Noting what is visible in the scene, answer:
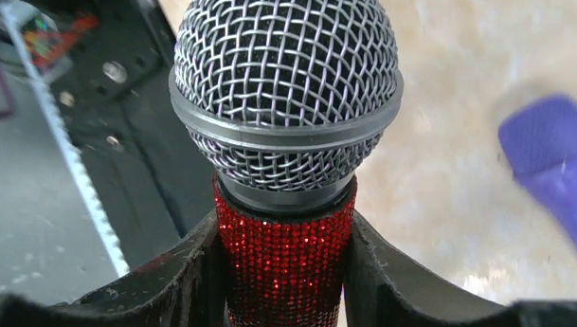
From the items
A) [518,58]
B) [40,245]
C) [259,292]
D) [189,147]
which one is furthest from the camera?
[40,245]

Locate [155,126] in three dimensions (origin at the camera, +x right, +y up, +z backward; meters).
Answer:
(-0.100, 0.028, -0.311)

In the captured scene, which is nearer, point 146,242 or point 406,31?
point 406,31

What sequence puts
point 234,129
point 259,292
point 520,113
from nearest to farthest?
point 234,129 → point 259,292 → point 520,113

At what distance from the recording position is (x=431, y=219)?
25.8cm

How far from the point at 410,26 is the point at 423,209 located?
11.7 cm

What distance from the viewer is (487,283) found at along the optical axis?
249 millimetres

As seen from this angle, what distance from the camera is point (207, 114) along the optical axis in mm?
82

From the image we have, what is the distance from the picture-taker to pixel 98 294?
0.248 feet

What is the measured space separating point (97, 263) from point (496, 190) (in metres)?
0.30

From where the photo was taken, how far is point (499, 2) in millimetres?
240

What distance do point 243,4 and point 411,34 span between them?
0.20 meters

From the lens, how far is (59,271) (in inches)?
13.36

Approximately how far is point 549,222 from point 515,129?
68mm

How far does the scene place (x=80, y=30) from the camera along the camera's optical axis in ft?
1.05

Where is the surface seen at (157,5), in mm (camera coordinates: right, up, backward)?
(-100, 121, -313)

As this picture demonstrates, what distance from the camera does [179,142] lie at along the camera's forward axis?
30.7 cm

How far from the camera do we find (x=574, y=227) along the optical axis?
0.20 metres

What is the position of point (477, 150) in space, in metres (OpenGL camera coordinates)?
(0.116, 0.008, -0.248)

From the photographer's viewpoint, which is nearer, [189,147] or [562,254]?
[562,254]

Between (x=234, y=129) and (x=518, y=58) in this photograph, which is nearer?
(x=234, y=129)

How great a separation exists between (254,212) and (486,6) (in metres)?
0.22

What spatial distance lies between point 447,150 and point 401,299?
0.20m
